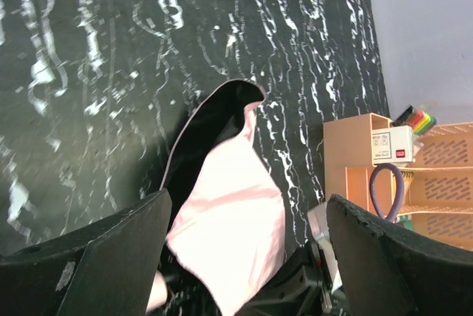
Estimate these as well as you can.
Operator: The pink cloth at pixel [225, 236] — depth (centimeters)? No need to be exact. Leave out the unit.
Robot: 26
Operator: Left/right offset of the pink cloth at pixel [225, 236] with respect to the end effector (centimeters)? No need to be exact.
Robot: left: 2
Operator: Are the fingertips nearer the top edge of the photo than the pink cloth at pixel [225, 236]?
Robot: yes
